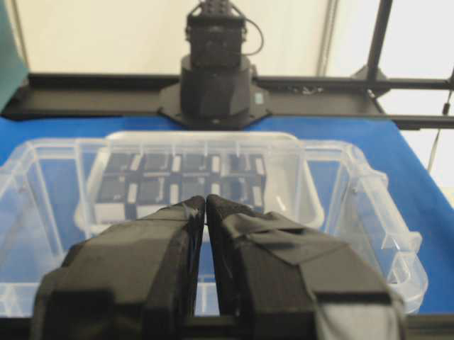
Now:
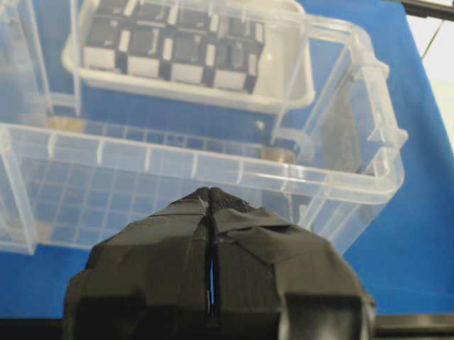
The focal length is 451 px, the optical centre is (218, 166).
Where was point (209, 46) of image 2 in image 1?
[213, 185]
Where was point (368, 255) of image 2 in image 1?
out of view
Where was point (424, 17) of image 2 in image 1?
[417, 129]
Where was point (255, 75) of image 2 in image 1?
[262, 205]
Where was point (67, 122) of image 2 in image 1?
hidden
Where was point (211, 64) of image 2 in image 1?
hidden
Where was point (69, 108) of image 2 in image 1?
hidden
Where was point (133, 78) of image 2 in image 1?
hidden
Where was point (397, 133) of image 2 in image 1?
[409, 236]
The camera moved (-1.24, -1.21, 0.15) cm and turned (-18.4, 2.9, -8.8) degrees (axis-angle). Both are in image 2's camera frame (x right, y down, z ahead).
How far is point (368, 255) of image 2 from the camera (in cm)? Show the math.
Match in image 1: out of view, so can't triangulate
Depth by eye ≈ 46.5 cm
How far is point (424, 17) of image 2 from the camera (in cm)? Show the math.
Match in image 1: (417, 129)
Lens distortion: small
Without the rotation = (417, 129) rotated by (18.4, -2.9, 8.8) degrees = (418, 9)
Shift in y = 9 − 17 = -8 px, too small to triangulate
Depth by eye ≈ 87.6 cm
